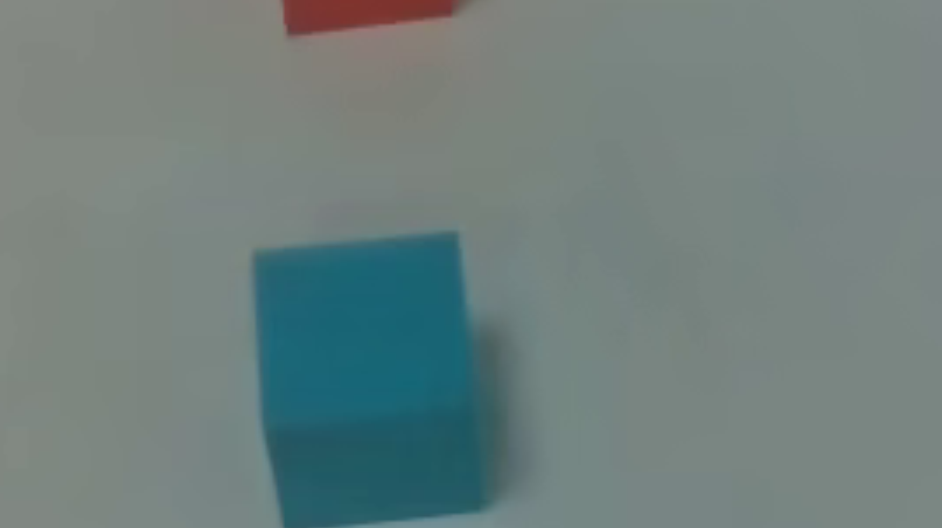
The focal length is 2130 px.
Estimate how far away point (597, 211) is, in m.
0.485
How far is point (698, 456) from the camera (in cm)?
44.3
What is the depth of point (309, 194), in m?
0.487
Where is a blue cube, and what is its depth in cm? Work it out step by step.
Position in the image: (372, 407)
Endpoints: (356, 245), (382, 520)
Size in the image = sqrt((382 - 356)^2 + (520 - 245)^2) = 276 px
Actual size ≈ 5.6 cm
Distance from the camera = focal length * actual size / size in the image = 2130 * 5.6 / 276 = 43.2 cm
